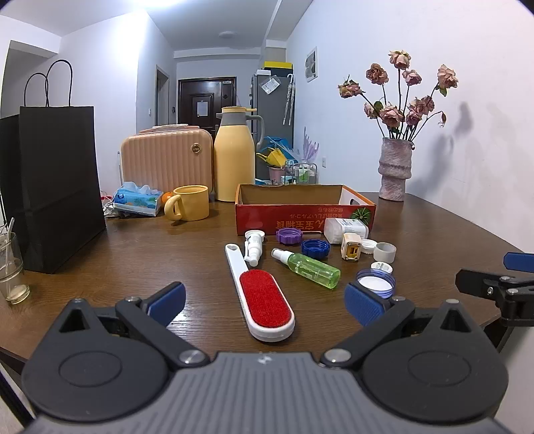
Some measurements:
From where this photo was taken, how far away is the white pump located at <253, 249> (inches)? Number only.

17.5

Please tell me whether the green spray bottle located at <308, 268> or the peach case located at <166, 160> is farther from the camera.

peach case

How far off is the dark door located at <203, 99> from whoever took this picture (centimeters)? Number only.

447.5

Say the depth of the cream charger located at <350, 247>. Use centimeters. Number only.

44.3

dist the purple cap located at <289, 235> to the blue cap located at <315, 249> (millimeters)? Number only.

74

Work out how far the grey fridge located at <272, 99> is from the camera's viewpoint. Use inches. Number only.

121.6

